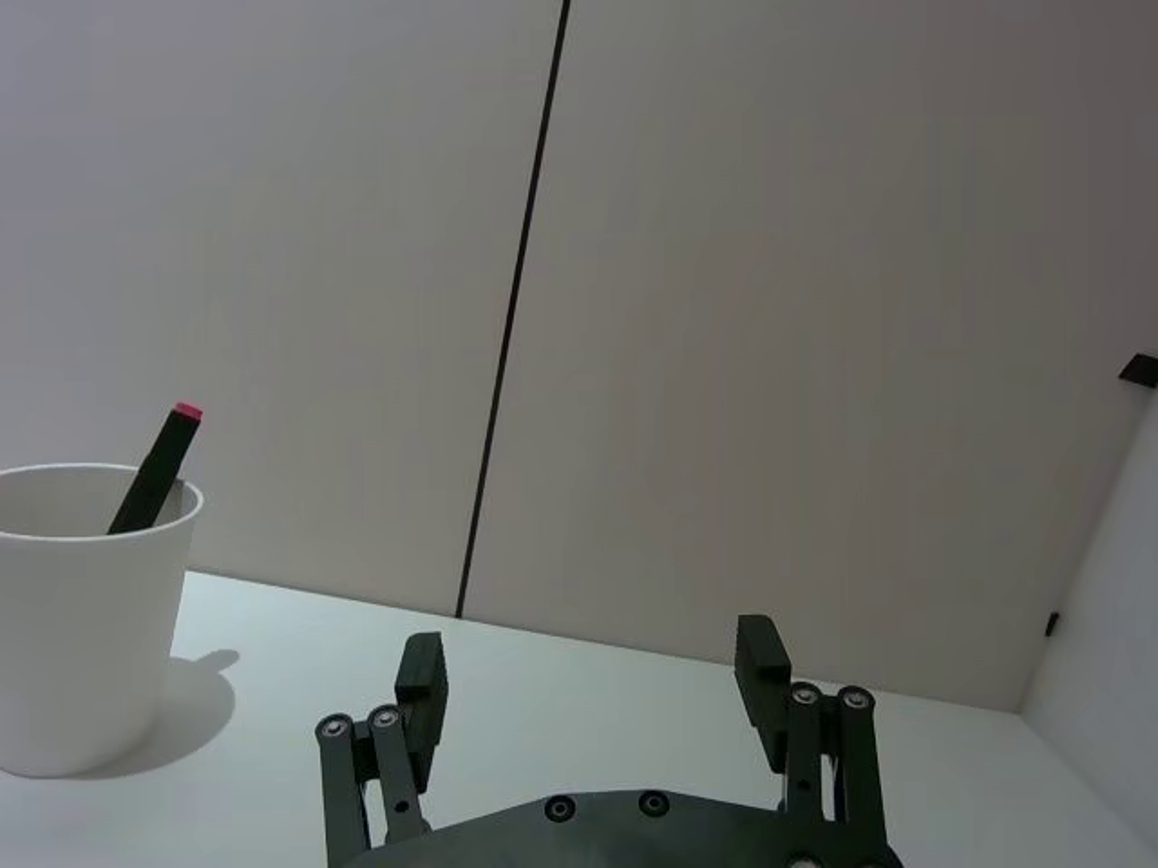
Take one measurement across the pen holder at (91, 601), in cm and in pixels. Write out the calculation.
True size ≈ 13.4 cm
Opposite edges: (101, 465), (101, 764)
Size in the image = 764 - 465 = 299 px
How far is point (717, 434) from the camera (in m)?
0.46
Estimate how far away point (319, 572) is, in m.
0.50
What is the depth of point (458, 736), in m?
0.38
